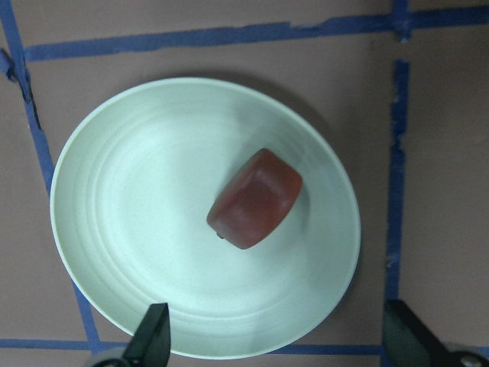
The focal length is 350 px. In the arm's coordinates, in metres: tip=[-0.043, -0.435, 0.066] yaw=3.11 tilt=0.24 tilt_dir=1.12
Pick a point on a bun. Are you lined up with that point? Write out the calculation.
Bun: pixel (255, 199)
Where the gripper would land: (277, 234)
Error right in the picture ~ -0.010 m
Error up in the picture ~ 0.040 m
Picture right, in the arm's axes = (cos(yaw), sin(yaw)) = (cos(3.11), sin(3.11)) = (-1.000, 0.032)
Picture up, in the arm's axes = (-sin(yaw), cos(yaw)) = (-0.032, -1.000)
Move = error right * picture right + error up * picture up = -0.010 * (-1.000, 0.032) + 0.040 * (-0.032, -1.000) = (0.009, -0.040) m
Goal = tip + move = (-0.043, -0.435) + (0.009, -0.040) = (-0.034, -0.475) m
Distance to move = sqrt(0.009**2 + (-0.040)**2) = 0.041 m
Lined up (within 0.02 m)? 0.041 >= 0.02, so no
